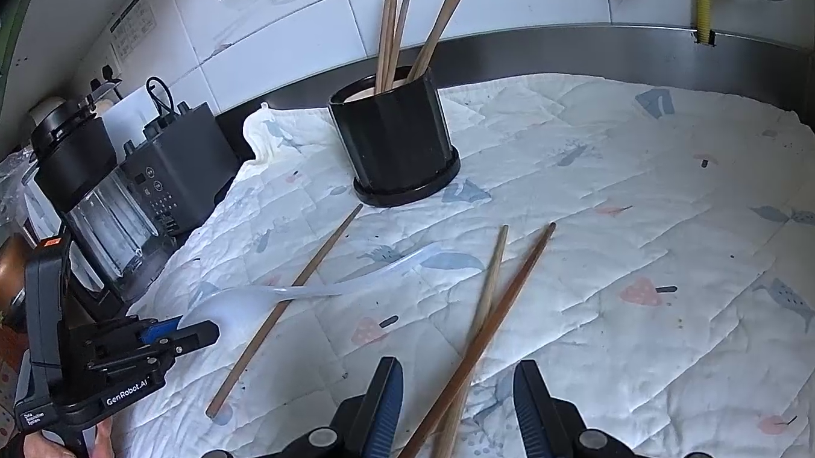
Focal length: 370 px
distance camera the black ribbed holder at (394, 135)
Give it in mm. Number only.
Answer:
299
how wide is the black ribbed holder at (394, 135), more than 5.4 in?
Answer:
No.
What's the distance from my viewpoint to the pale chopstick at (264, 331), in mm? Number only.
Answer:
257
